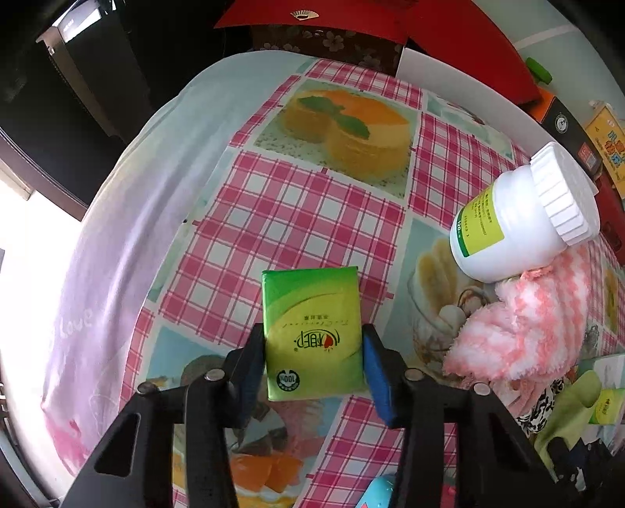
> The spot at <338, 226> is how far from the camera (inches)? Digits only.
5.6
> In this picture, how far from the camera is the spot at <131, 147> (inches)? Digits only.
6.2
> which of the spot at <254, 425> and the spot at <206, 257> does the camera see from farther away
spot at <206, 257>
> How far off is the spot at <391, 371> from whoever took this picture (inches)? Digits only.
3.1
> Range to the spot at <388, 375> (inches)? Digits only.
3.0
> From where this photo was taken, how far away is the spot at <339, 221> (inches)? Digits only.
5.6
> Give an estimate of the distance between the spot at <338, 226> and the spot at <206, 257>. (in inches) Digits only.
3.2
